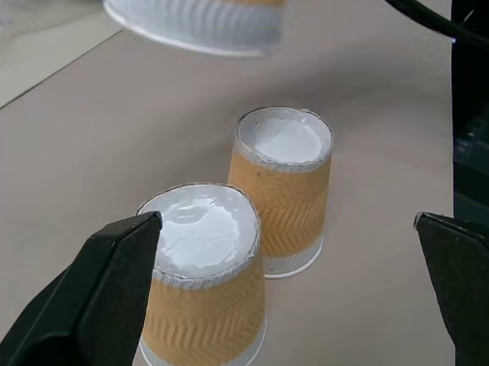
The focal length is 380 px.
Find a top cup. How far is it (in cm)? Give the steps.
Pixel: (212, 11)
Endpoints: (108, 12), (281, 12)
Apparent size = 281 - 108 = 173 px
Real size: about 6.5 cm
Distance = focal length * real size / apparent size = 380 * 6.5 / 173 = 14.3 cm
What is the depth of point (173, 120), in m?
0.339
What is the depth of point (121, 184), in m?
0.279
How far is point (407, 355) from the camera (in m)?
0.204
